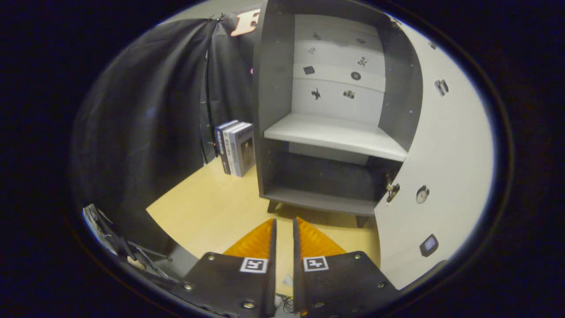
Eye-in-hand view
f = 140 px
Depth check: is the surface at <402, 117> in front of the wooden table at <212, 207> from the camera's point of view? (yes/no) Yes.
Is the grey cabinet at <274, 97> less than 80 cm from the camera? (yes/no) Yes.
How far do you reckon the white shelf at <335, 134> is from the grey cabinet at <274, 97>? Close to 18.2 cm.
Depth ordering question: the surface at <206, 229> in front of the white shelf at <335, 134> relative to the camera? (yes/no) No.
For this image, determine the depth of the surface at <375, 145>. 27.5 cm or so.
